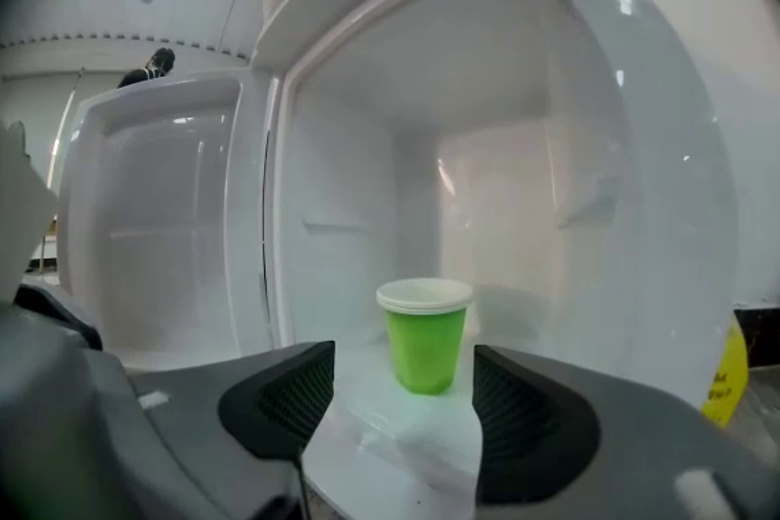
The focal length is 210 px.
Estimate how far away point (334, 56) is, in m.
0.14
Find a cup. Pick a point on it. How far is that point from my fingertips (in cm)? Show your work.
Where the fingertips would meet: at (385, 341), depth ≈ 10.7 cm
Cup: at (423, 337), depth ≈ 12.9 cm
Forward = object depth - fingertip depth = 12.9 - 10.7 = 2.2 cm
Right of the fingertips ≈ 2.4 cm
Down from the fingertips ≈ 0.9 cm
Total distance = sqrt(forward^2 + right^2 + down^2) = sqrt(2.2^2 + 2.4^2 + 0.9^2) = 3.4 cm
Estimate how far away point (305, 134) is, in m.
0.18
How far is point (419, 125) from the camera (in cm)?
25.3
